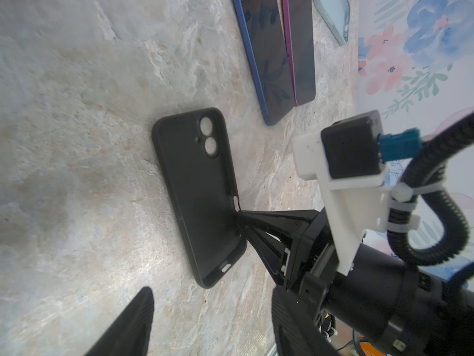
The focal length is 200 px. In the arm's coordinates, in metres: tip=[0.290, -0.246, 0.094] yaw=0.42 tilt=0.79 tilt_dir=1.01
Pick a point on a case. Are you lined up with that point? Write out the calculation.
Case: pixel (197, 197)
Where the gripper would land if lowered vertically: (142, 246)
Offset right in the picture ≈ 0.054 m
Offset up in the picture ≈ 0.032 m
Picture right, in the arm's axes = (cos(yaw), sin(yaw)) = (cos(0.42), sin(0.42)) = (0.913, 0.408)
Picture up, in the arm's axes = (-sin(yaw), cos(yaw)) = (-0.408, 0.913)
Move = offset right × picture right + offset up × picture up = 0.054 × (0.913, 0.408) + 0.032 × (-0.408, 0.913) = (0.036, 0.051) m
Goal = tip + move = (0.290, -0.246) + (0.036, 0.051) = (0.326, -0.195) m
Length of the move = √(0.036² + 0.051²) = 0.062 m
Lined up (within 0.02 m)? 0.062 ≥ 0.02, so no
